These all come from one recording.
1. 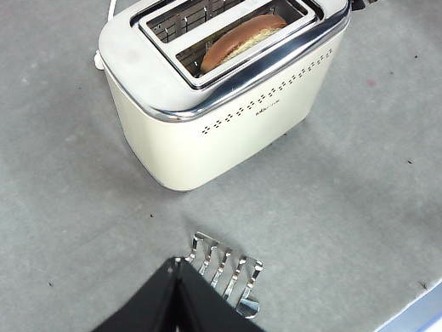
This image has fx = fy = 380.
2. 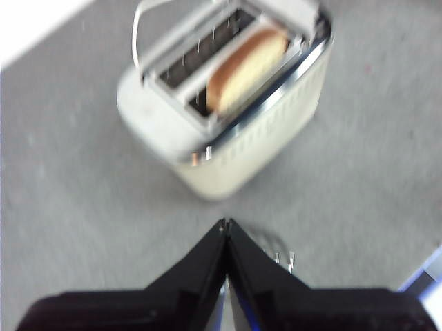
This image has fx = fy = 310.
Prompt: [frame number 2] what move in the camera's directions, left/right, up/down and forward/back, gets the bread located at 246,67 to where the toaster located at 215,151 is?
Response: Left 30 mm, down 84 mm, forward 7 mm.

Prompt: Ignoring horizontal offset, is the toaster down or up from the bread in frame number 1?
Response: Down.

